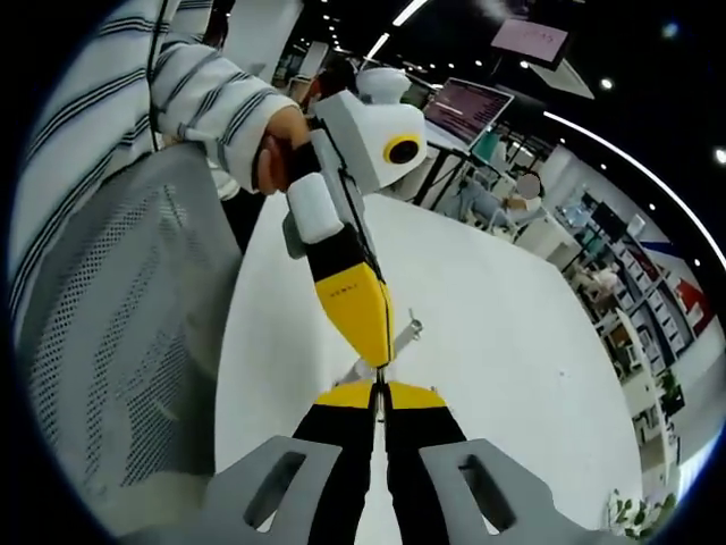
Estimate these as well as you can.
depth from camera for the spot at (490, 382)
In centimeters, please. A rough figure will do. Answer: 29 cm
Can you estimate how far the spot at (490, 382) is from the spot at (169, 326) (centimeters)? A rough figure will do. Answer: 39 cm
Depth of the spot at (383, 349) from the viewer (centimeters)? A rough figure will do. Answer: 11 cm
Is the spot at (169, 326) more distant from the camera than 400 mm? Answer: nope
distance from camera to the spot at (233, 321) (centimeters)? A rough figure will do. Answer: 22 cm
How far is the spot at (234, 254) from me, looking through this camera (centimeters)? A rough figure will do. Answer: 27 cm
